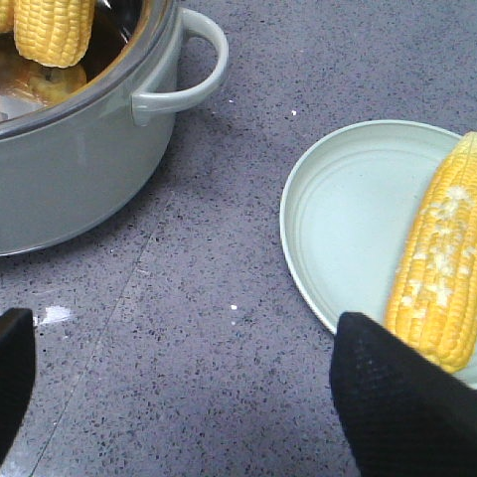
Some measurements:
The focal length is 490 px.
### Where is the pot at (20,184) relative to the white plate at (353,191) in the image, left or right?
Left.

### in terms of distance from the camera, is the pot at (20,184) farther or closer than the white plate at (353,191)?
Closer.

